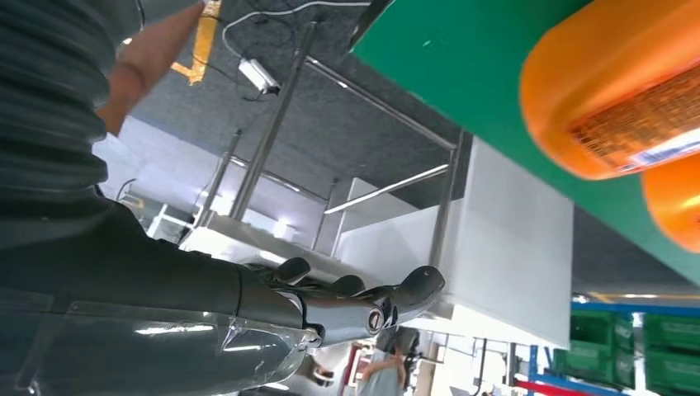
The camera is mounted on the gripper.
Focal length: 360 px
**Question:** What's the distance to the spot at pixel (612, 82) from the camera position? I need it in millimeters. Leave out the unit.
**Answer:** 161

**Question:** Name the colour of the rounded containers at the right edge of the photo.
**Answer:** Orange

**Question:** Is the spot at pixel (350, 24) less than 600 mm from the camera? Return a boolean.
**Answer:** false

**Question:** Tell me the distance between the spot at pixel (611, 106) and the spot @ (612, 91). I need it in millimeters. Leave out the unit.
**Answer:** 7

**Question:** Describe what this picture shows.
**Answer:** A dark robotic hand reaches in from the left near a green surface holding orange containers, with metal-framed white furniture, a grey floor with cables and a person in the background.

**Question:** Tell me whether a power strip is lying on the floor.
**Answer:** Yes, a white one.

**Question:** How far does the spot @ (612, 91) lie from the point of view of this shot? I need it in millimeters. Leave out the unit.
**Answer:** 162

